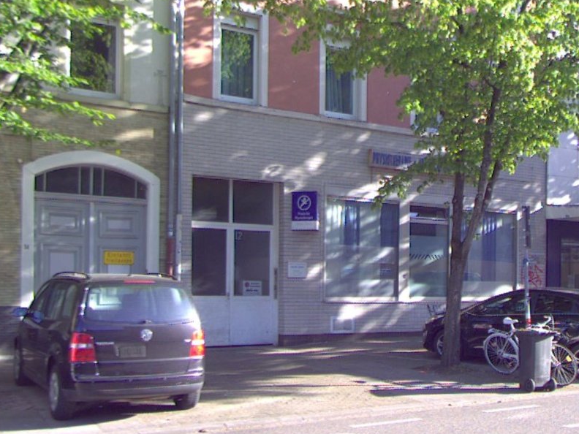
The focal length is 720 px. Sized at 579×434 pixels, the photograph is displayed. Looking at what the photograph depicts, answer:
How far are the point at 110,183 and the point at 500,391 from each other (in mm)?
8630

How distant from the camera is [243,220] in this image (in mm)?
18252

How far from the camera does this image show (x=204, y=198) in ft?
68.1

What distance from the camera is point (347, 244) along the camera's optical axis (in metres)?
17.1

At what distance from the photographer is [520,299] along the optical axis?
37.2ft

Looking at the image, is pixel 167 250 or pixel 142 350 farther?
pixel 167 250

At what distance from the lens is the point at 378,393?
10.2m

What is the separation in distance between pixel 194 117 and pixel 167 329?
7.76 m

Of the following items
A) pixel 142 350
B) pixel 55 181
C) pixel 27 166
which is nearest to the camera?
pixel 142 350

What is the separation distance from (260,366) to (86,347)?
5157 millimetres

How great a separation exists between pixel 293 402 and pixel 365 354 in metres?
4.90

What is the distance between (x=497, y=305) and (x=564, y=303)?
1.29 m

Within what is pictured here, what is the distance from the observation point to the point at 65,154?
14.2 meters

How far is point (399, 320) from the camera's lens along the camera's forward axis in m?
17.4

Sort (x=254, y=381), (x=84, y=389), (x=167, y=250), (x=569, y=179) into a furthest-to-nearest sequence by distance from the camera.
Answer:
(x=569, y=179) → (x=167, y=250) → (x=254, y=381) → (x=84, y=389)

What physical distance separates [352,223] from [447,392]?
24.5 ft

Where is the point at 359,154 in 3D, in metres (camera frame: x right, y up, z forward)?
(1.68, 1.42, 17.22)

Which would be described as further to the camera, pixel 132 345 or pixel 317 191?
pixel 317 191

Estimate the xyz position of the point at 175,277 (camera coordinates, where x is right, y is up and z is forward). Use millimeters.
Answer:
(-2312, -1197, 14911)

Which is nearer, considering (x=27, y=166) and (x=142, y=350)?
(x=142, y=350)

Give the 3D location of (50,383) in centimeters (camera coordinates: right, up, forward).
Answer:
(-279, -188, 850)

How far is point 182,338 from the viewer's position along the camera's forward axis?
841 cm

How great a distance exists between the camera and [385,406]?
9.26m
